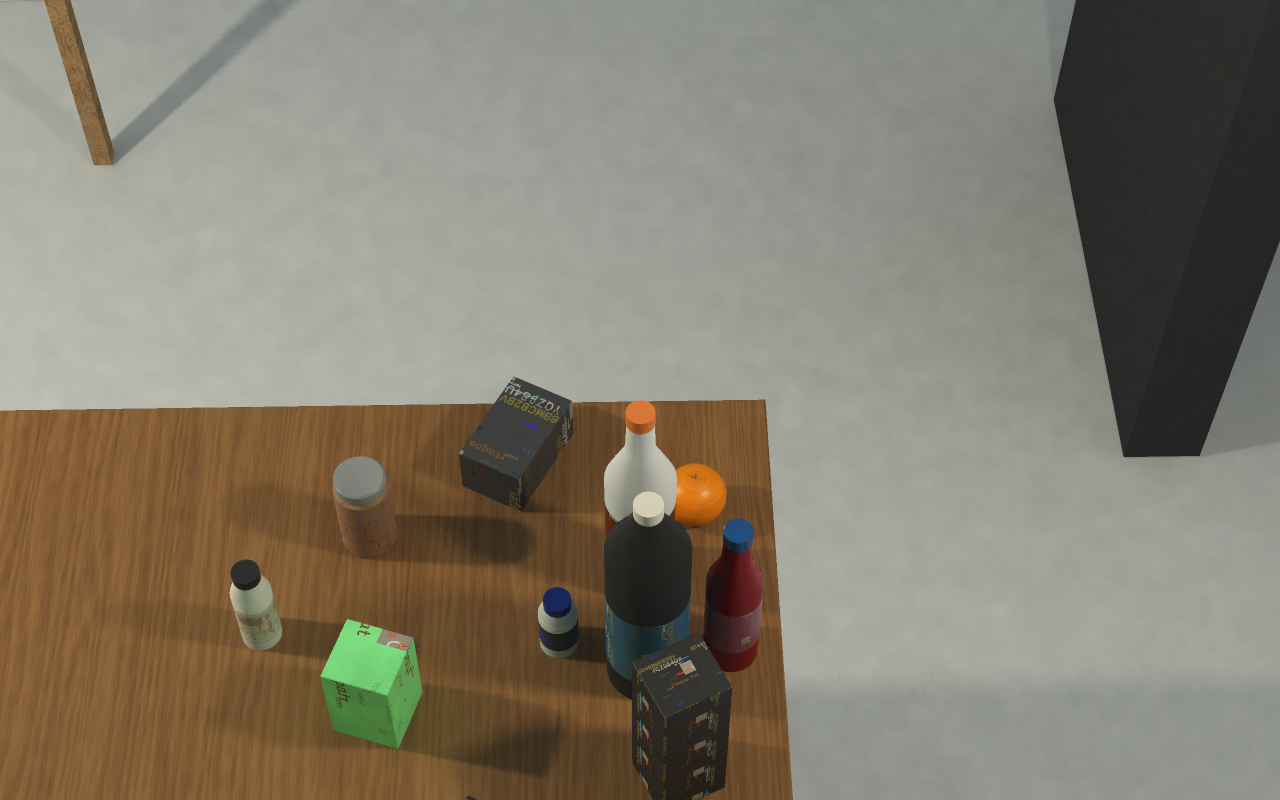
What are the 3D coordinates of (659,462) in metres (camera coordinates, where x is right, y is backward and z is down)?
(0.020, -2.123, 0.064)

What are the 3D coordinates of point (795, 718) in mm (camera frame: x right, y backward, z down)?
(233, -3100, 477)

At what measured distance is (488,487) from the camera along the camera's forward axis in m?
2.351

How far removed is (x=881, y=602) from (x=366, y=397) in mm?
925

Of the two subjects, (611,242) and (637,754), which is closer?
(637,754)

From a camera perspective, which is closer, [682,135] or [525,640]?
[525,640]

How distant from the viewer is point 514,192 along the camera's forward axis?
3743 millimetres

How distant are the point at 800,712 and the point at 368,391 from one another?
923 mm

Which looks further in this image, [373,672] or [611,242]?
[611,242]

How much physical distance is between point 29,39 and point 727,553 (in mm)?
2436

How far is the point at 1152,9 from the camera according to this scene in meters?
3.165

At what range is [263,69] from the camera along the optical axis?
393.4 cm

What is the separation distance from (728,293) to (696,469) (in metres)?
1.314

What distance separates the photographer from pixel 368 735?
2172 mm

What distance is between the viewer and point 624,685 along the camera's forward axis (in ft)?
7.206

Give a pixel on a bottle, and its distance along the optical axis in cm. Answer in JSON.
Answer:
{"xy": [645, 587], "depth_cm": 202.6}

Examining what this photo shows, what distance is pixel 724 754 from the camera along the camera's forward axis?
6.850ft

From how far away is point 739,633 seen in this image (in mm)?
2168
